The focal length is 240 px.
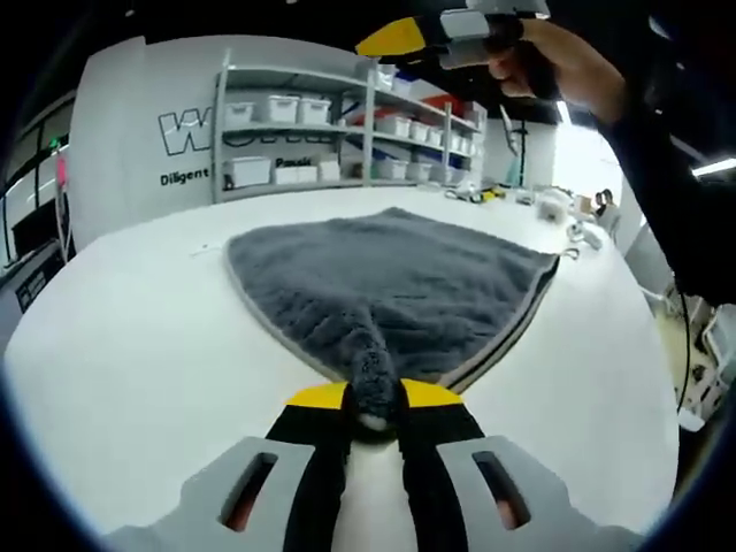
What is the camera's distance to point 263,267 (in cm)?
23.9

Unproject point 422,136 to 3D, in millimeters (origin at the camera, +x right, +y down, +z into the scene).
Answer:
(651, -1819, 2758)

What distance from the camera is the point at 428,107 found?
2.579 m

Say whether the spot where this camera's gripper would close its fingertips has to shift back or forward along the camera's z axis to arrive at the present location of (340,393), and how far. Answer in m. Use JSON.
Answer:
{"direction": "back", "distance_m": 0.031}

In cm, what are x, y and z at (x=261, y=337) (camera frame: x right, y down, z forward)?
(-8.1, 4.4, 16.1)

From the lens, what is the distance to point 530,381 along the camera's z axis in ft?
0.414

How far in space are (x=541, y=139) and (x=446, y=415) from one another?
6.063 meters

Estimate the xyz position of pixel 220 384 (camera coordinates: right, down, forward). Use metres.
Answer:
(-0.092, 0.065, 0.115)

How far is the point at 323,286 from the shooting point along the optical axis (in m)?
0.195

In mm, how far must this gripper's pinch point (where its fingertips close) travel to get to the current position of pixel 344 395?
31

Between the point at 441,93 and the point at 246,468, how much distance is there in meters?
4.952

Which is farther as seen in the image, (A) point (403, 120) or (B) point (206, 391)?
(A) point (403, 120)

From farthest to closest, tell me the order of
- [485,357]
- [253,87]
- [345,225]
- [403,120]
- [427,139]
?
[427,139], [403,120], [253,87], [345,225], [485,357]

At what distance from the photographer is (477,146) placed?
155.26 inches

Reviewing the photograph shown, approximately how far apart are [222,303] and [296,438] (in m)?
0.177

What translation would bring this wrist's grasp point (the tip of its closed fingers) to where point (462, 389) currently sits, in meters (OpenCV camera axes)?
(0.055, 0.015, 0.001)

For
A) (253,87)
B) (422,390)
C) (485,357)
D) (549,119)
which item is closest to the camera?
(422,390)

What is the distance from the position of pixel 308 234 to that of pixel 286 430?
11.66 inches

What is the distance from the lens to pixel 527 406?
108 millimetres

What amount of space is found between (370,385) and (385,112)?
11.685 feet

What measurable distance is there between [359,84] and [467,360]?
2.648 m

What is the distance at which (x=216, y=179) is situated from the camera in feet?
5.076

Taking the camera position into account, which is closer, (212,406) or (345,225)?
(212,406)

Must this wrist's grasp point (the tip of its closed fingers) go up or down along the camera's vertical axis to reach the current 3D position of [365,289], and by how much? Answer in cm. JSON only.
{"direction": "up", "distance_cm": 4.0}

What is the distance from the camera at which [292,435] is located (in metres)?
0.066

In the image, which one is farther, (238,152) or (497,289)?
(238,152)

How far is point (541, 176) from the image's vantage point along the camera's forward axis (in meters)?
4.107
